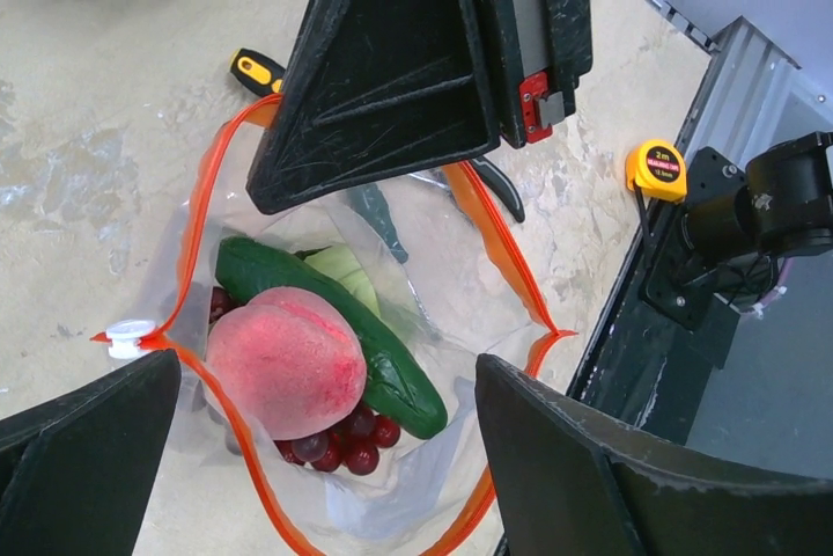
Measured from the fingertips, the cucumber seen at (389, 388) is 11 cm away.
